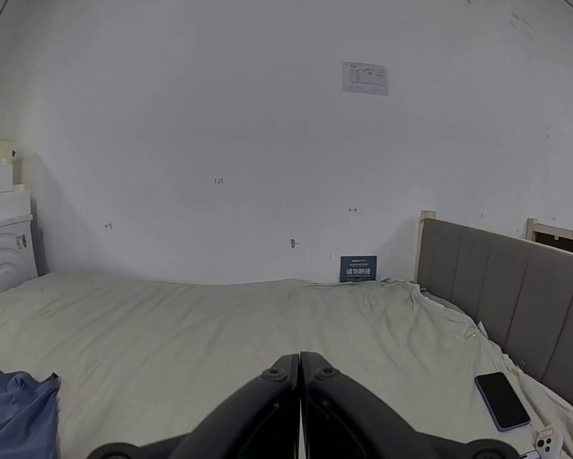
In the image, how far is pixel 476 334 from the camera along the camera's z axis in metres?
0.558

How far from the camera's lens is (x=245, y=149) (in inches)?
44.79

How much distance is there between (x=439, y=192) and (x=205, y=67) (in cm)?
129.1

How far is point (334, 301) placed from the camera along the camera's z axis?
930 millimetres

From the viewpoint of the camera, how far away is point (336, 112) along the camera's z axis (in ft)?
3.624

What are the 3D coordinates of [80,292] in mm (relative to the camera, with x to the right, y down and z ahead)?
(-924, 262, 919)

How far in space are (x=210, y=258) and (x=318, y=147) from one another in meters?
0.714

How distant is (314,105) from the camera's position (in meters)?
1.103

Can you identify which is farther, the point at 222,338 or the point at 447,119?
the point at 447,119

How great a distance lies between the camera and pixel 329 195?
3.801 feet

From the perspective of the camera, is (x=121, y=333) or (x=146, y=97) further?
(x=146, y=97)

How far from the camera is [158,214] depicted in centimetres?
118.4

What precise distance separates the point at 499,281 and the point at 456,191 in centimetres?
74.5

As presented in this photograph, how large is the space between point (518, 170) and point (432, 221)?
2.651 ft

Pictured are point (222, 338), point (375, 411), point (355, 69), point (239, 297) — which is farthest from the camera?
point (355, 69)

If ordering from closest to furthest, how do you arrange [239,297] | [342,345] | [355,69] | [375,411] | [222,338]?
[375,411]
[342,345]
[222,338]
[239,297]
[355,69]

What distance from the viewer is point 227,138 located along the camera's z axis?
3.711ft

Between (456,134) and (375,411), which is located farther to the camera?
(456,134)

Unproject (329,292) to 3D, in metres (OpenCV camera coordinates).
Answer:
(0.171, 0.254, 1.019)

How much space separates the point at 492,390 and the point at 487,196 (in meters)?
1.133

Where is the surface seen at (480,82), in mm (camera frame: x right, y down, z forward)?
(1051, -835, 1035)

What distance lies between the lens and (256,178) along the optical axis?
1.155m

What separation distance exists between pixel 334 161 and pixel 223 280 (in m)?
0.755
